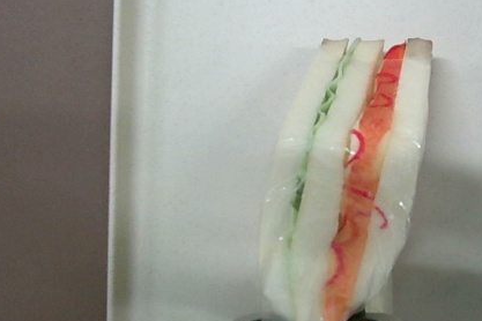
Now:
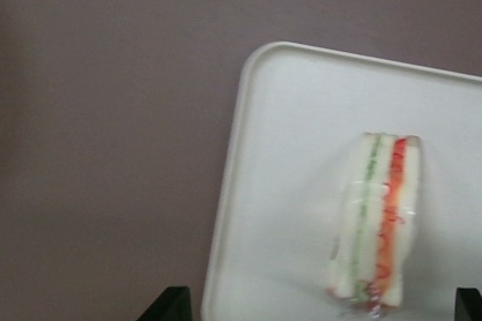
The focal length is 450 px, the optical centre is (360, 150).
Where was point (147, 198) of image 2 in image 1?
[2, 180]
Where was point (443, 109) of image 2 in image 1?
out of view
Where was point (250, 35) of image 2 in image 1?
out of view
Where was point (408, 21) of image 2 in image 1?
out of view
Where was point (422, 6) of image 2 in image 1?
out of view
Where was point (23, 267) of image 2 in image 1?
out of view
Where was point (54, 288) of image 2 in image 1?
out of view
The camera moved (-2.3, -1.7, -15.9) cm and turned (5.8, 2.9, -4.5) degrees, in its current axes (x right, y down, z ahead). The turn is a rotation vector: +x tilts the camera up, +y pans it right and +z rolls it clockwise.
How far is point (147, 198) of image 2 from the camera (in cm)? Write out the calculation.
Match in image 1: (2, 180)
Lens distortion: small
With the camera's turn undone = (2, 180) rotated by (-5.8, -2.9, 4.5) degrees = (-43, 198)
Parallax in x = -43 − 147 = -190 px
Pixels from centre = -43 − 360 = -403 px
Depth = (focal length × move right − pixels from centre × move ahead) ÷ parallax = (450 × (-2.3) − (-403) × (-15.9)) ÷ (-190) = (-1035 − 6407.7) ÷ (-190) = -7442.7 ÷ (-190) = 39.2 cm
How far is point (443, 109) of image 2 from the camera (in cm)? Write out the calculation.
Match in image 1: out of view, so can't triangulate
Estimated depth ≈ 37.3 cm
